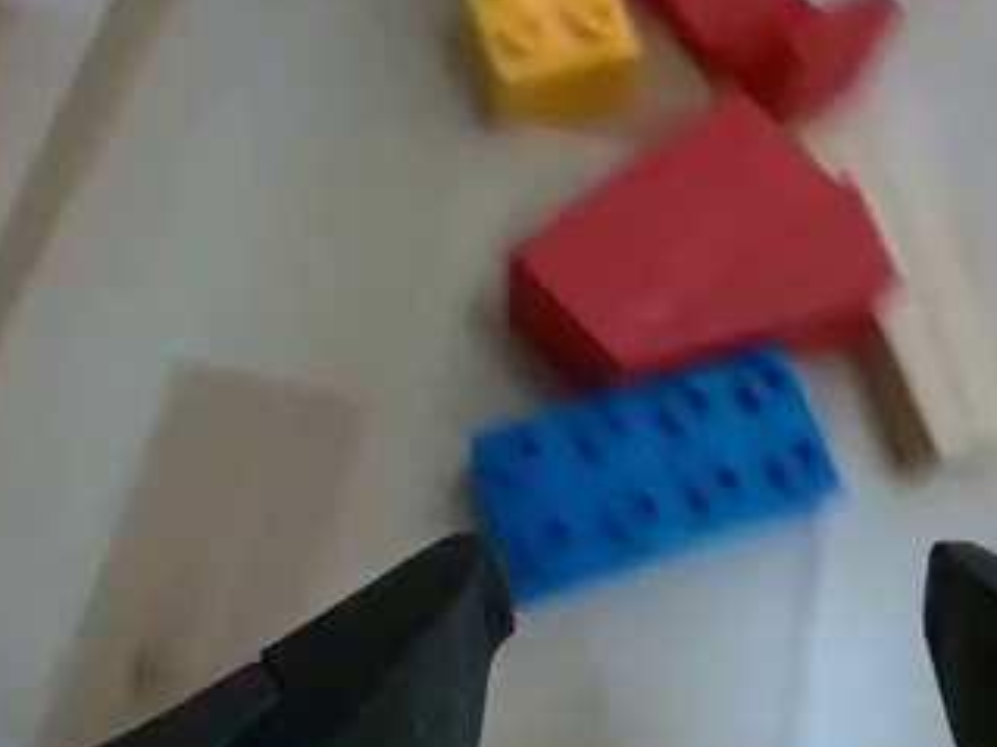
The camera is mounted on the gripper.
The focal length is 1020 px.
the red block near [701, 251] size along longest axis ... 7 cm
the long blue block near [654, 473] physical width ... 3 cm
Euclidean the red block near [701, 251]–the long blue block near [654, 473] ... 4 cm
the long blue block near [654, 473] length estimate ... 7 cm
